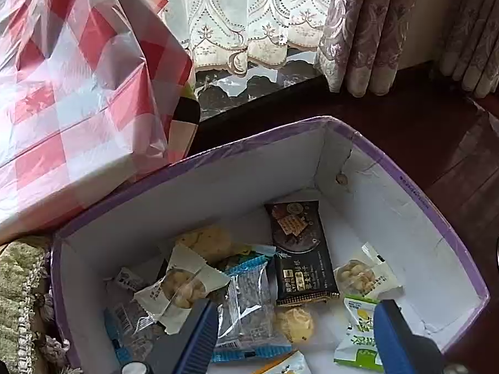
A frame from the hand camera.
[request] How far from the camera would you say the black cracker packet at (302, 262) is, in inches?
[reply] 14.2 in.
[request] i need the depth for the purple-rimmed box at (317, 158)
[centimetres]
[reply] 39.4 cm.
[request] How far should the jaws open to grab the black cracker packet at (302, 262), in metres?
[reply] 0.057 m.
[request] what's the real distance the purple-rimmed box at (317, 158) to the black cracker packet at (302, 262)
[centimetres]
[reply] 12.3 cm.
